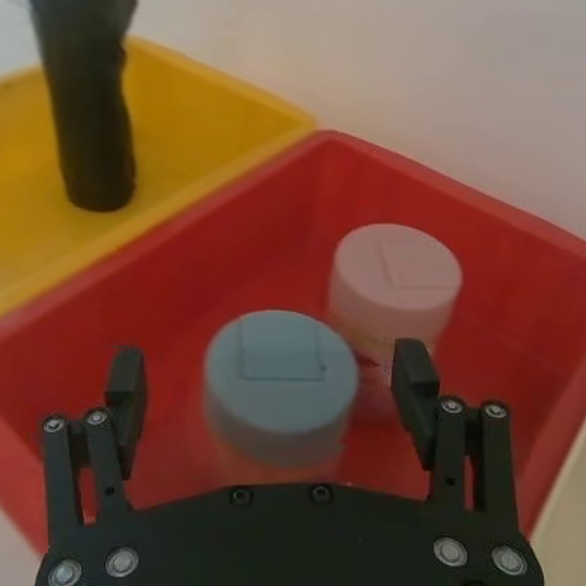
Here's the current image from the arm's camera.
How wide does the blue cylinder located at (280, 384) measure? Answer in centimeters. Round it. 5
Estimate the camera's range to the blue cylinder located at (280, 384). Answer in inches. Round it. 7
